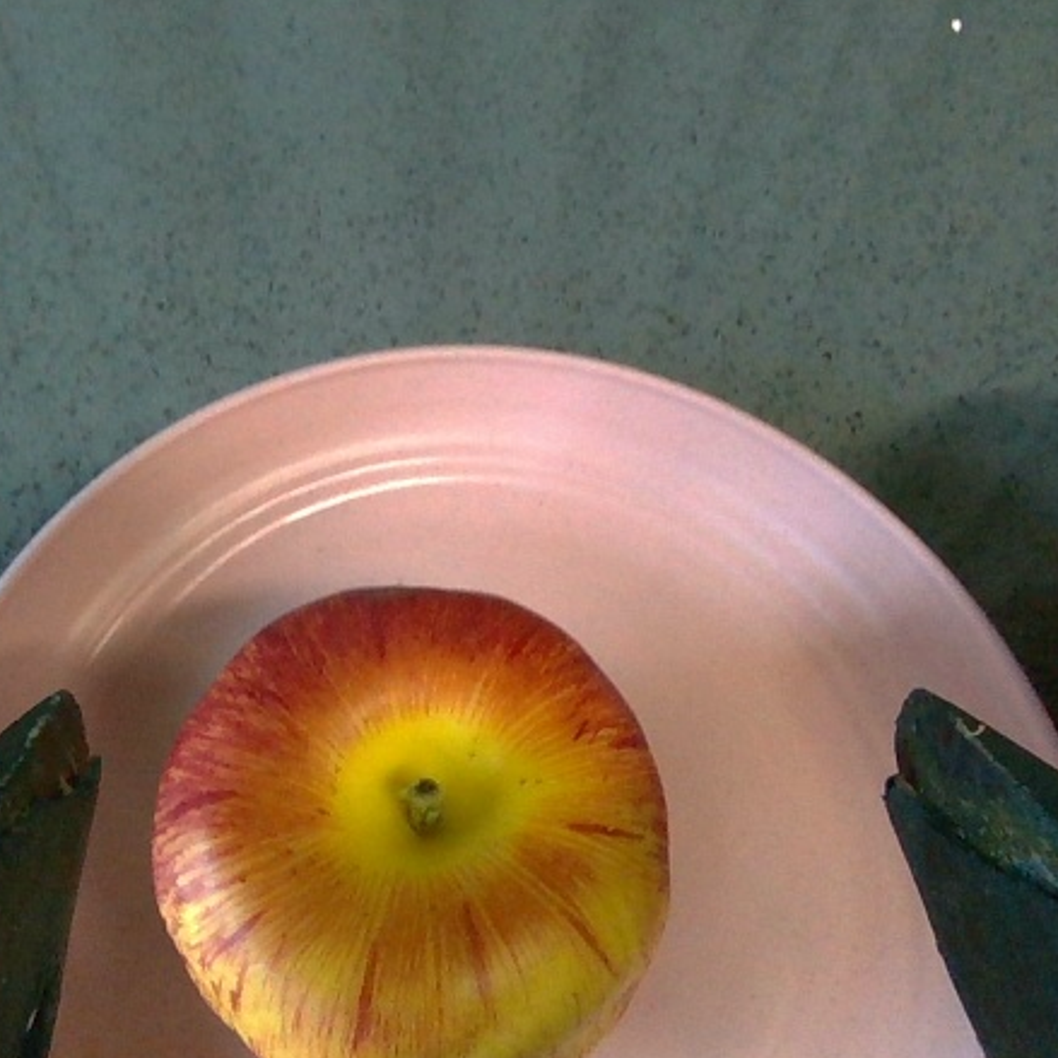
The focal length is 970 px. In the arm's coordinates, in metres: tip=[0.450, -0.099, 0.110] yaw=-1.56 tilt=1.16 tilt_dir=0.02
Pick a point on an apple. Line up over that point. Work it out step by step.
Apple: at (413, 808)
Spot straight below the gripper: (456, 786)
Error right in the image ≈ -0.005 m
Error up in the image ≈ -0.002 m
Image right, in the arm's axes = (cos(yaw), sin(yaw)) = (cos(-1.56), sin(-1.56)) = (0.011, -1.000)
Image up, in the arm's axes = (-sin(yaw), cos(yaw)) = (1.000, 0.011)
Move = error right × image right + error up × image up = -0.005 × (0.011, -1.000) + (-0.002) × (1.000, 0.011) = (-0.002, 0.005) m
Target = tip + move = (0.450, -0.099) + (-0.002, 0.005) = (0.448, -0.094) m
Length of the move = √((-0.002)² + 0.005²) = 0.005 m
Lined up before moving (within 0.02 m)? 0.005 < 0.02, so yes
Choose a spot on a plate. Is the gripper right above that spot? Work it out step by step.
Plate: at (765, 615)
Spot straight below the gripper: (456, 786)
Error right in the image ≈ 0.070 m
Error up in the image ≈ 0.058 m
Image right, in the arm's axes = (cos(yaw), sin(yaw)) = (cos(-1.56), sin(-1.56)) = (0.011, -1.000)
Image up, in the arm's axes = (-sin(yaw), cos(yaw)) = (1.000, 0.011)
Move = error right × image right + error up × image up = 0.070 × (0.011, -1.000) + 0.058 × (1.000, 0.011) = (0.059, -0.069) m
Target = tip + move = (0.450, -0.099) + (0.059, -0.069) = (0.509, -0.168) m
Length of the move = √(0.059² + (-0.069)²) = 0.091 m
Lined up (within 0.02 m)? 0.091 ≥ 0.02, so no
